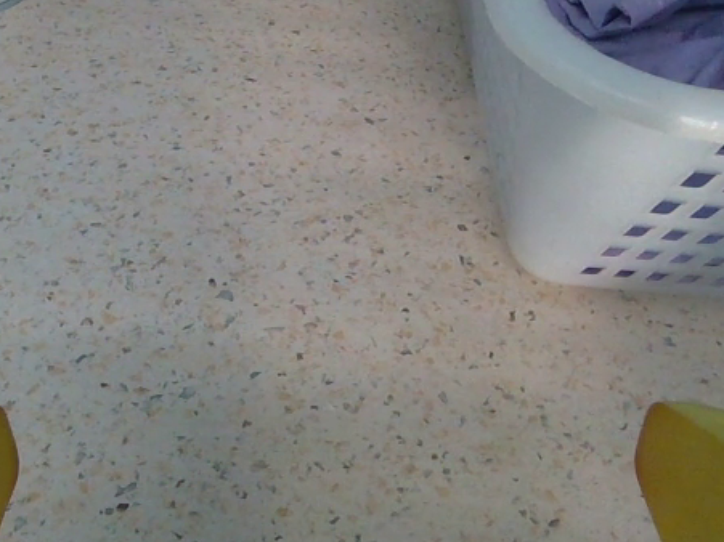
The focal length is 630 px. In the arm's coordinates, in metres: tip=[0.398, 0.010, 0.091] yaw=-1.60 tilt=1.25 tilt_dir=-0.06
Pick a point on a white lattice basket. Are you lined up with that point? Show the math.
White lattice basket: at (570, 167)
Where the gripper would land if lowered straight down: below the image
Offset right in the image: about 0.067 m
Offset up in the image: about 0.082 m
Image right, in the arm's axes = (cos(yaw), sin(yaw)) = (cos(-1.60), sin(-1.60)) = (-0.029, -1.000)
Image up, in the arm's axes = (-sin(yaw), cos(yaw)) = (1.000, -0.029)
Move = offset right * image right + offset up * image up = 0.067 * (-0.029, -1.000) + 0.082 * (1.000, -0.029) = (0.080, -0.069) m
Target = tip + move = (0.398, 0.010) + (0.080, -0.069) = (0.478, -0.059) m
Length of the move = sqrt(0.080^2 + (-0.069)^2) = 0.106 m
Lined up (within 0.02 m)? 0.106 >= 0.02, so no
